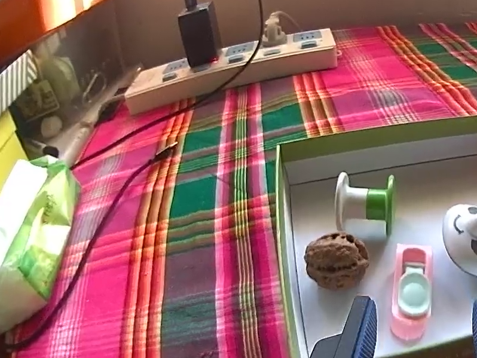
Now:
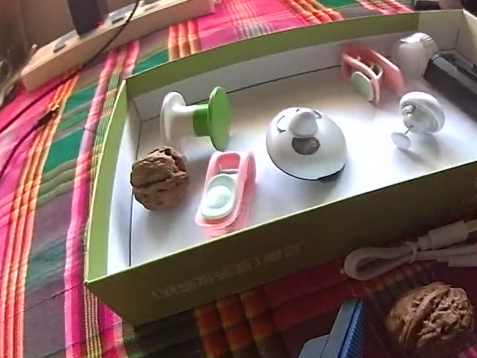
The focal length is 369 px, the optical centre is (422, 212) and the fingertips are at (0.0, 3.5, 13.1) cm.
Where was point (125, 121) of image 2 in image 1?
[283, 187]
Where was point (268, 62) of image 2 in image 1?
[421, 146]
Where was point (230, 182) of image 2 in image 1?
[423, 280]
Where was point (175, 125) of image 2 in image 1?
[347, 207]
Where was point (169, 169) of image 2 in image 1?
[354, 257]
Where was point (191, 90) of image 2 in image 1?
[347, 165]
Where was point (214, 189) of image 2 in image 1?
[408, 285]
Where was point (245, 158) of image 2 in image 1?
[430, 255]
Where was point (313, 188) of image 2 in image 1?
out of view
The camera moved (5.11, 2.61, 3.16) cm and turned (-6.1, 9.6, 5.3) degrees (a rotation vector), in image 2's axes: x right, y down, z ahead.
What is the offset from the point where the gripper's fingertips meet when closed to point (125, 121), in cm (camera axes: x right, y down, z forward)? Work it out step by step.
Match in image 1: (283, 187)
Lens distortion: too large to triangulate
Depth by eye ≈ 15.2 cm
Right of the camera ≈ -16.6 cm
Down from the camera ≈ -5.1 cm
From the fingertips = (right, down, depth) - fingertips = (-16.6, -5.1, 15.2) - (0.0, 3.5, 13.1) = (-16.6, -8.6, 2.1) cm
Would closing now pinch that exact spot? no
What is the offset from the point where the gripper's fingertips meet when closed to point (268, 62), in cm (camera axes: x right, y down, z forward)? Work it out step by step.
Match in image 1: (421, 146)
Lens distortion: too large to triangulate
Depth by eye ≈ 20.2 cm
Right of the camera ≈ -9.6 cm
Down from the camera ≈ -9.3 cm
From the fingertips = (right, down, depth) - fingertips = (-9.6, -9.3, 20.2) - (0.0, 3.5, 13.1) = (-9.6, -12.8, 7.1) cm
Would closing now pinch that exact spot? no
